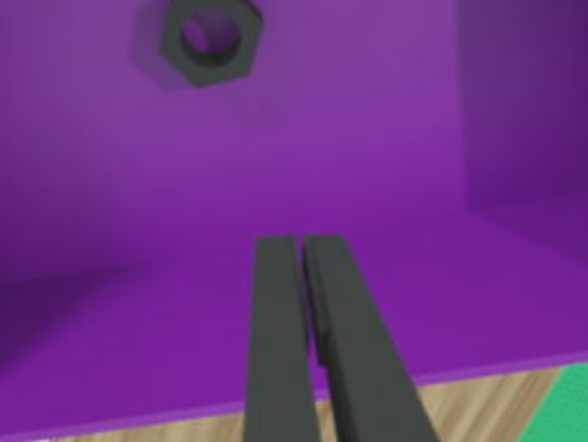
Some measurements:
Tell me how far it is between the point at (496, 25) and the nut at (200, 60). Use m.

About 0.107m.

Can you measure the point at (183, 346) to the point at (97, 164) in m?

About 0.078m.

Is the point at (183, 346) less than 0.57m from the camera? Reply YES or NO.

YES.

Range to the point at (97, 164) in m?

About 0.278m.

